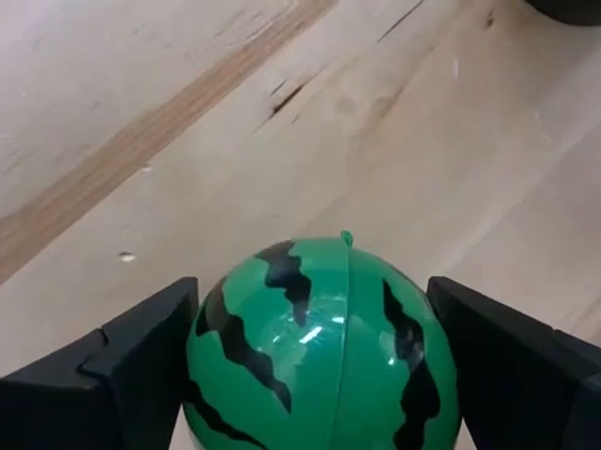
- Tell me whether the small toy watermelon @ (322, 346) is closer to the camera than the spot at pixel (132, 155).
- yes
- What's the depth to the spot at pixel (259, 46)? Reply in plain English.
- About 116 millimetres from the camera.
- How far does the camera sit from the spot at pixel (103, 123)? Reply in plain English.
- That's 106 millimetres.
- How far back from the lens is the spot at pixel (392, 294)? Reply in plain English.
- That's 75 millimetres.
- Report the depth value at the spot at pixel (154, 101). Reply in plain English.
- Estimated at 109 millimetres.
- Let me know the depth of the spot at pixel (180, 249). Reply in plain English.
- Approximately 114 millimetres.
